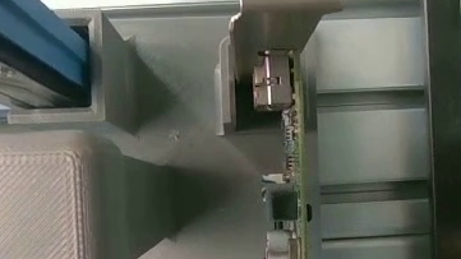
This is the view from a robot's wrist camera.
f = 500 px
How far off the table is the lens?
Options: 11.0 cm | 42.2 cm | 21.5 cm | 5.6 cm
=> 21.5 cm
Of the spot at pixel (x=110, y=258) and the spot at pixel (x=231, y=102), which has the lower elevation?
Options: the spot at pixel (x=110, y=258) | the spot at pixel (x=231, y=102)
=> the spot at pixel (x=231, y=102)
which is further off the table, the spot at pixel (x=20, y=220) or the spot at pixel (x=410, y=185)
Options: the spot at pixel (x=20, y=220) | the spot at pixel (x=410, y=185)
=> the spot at pixel (x=20, y=220)
